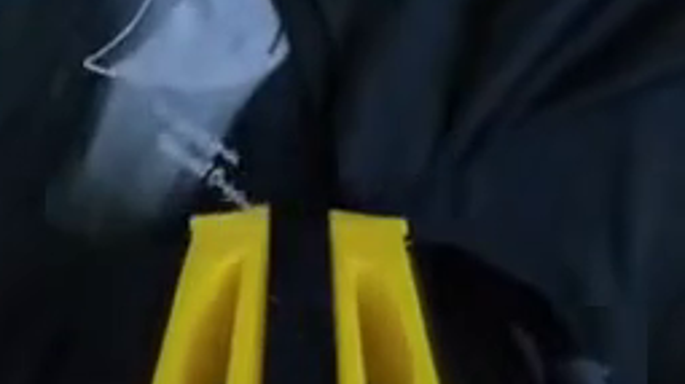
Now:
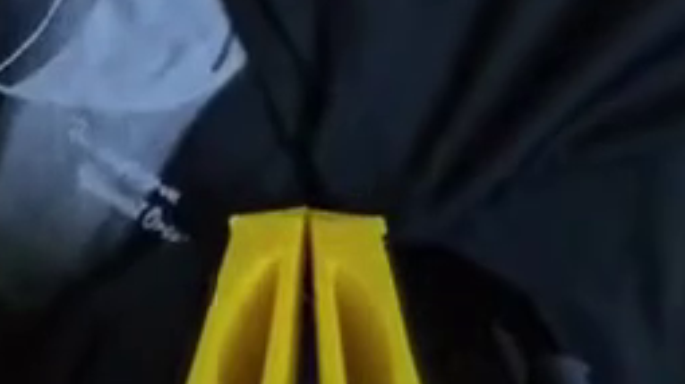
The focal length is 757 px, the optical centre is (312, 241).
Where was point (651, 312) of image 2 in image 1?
[614, 259]
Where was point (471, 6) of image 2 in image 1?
[471, 0]
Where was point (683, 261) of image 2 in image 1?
[643, 215]
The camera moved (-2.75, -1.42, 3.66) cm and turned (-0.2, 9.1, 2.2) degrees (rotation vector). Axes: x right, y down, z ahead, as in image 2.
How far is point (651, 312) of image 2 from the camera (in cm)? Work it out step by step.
Match in image 1: (614, 259)
Lens distortion: too large to triangulate
Depth by eye ≈ 15.5 cm
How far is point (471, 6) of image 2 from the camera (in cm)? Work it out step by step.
Match in image 1: (471, 0)
Lens distortion: too large to triangulate
Depth by eye ≈ 16.6 cm
